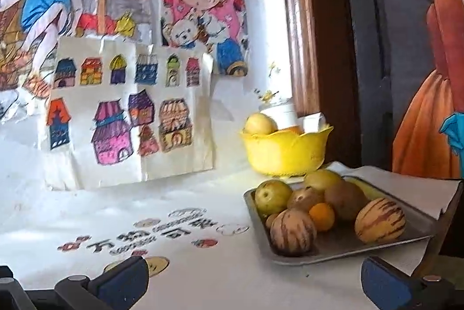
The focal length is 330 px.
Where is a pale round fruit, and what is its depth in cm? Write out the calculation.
Pixel: (259, 123)
Edges: (244, 123), (276, 123)
Size in pixels = 276 - 244 = 32 px
True size ≈ 6.4 cm
Distance = focal length × true size / size in pixels = 330 × 6.4 / 32 = 66.0 cm
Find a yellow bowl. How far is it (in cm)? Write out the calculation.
Pixel: (287, 151)
Edges: (246, 153), (325, 151)
Size in pixels = √((325 - 246)² + (153 - 151)²) = 79 px
True size ≈ 17.0 cm
Distance = focal length × true size / size in pixels = 330 × 17.0 / 79 = 71.0 cm
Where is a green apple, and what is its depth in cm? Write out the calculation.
Pixel: (272, 197)
Edges: (254, 203), (292, 190)
Size in pixels = √((292 - 254)² + (203 - 190)²) = 40 px
True size ≈ 5.4 cm
Distance = focal length × true size / size in pixels = 330 × 5.4 / 40 = 44.6 cm
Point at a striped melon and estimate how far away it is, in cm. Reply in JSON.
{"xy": [380, 220], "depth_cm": 30.1}
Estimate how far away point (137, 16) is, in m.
0.54
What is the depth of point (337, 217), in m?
0.39
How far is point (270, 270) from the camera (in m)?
0.30
